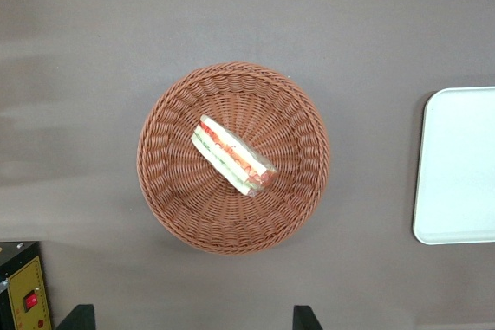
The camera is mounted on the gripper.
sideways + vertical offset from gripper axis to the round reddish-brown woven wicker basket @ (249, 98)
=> 58 mm to the right and 154 mm up
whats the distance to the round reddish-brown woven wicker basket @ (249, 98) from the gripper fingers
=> 428 mm
